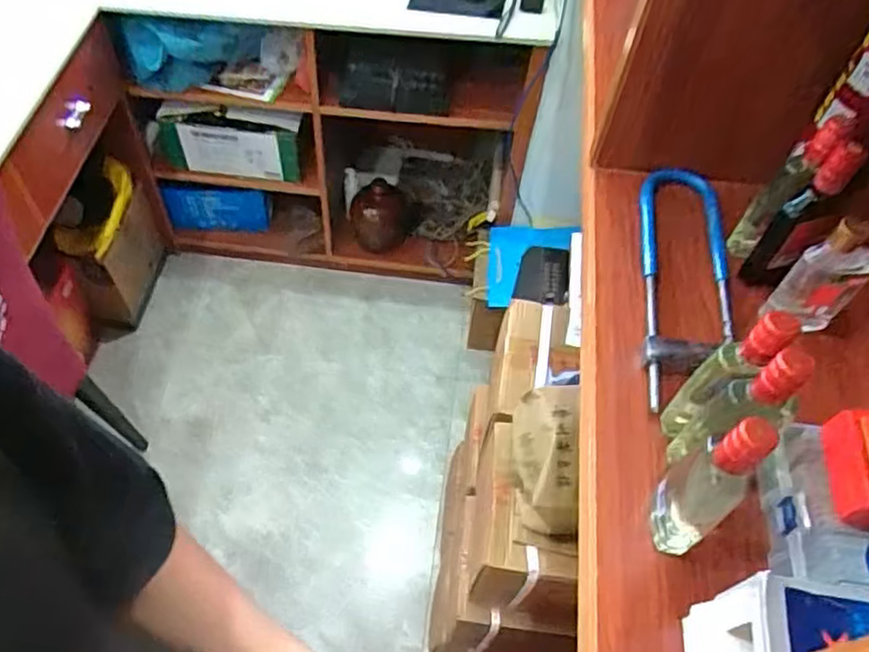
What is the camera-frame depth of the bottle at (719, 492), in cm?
50.4
